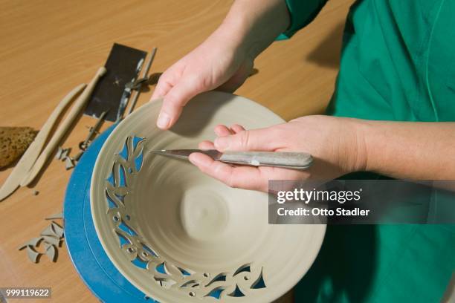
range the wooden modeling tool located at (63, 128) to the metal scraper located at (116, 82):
9.9 cm
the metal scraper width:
4.1 cm
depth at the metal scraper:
71.6 cm
